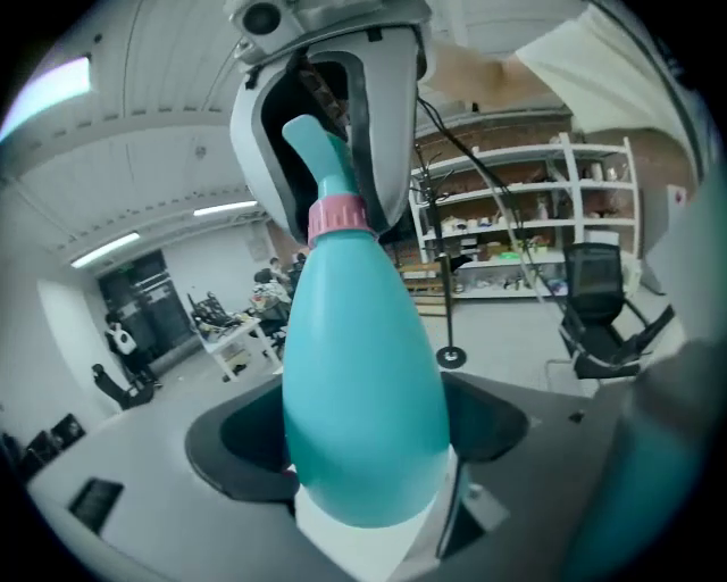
Q: Point to the pink collar. Answer 'N/A' if you can't see it.
A: (340,213)
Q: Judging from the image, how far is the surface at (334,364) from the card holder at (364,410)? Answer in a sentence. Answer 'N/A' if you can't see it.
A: N/A
